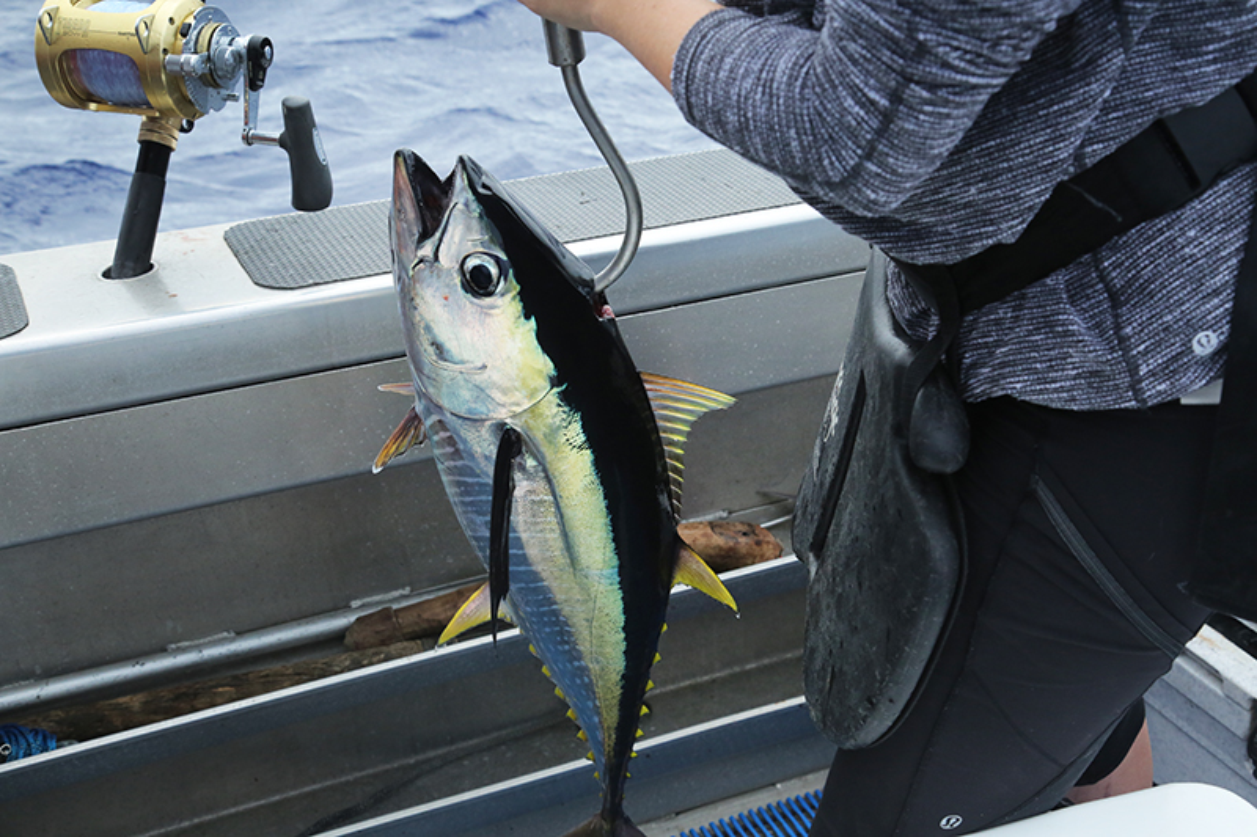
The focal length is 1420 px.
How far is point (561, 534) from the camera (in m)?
1.211
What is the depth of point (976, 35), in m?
0.831
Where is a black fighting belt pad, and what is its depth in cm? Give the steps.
Pixel: (879, 529)
Opposite edges: (860, 746), (883, 256)
Span in pixels = sqrt((883 - 860)^2 + (746 - 256)^2) = 491 px
True span: about 41.0 cm
Depth = focal length * true span / span in pixels = 1420 * 41.0 / 491 = 118.6 cm
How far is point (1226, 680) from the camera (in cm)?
170.1
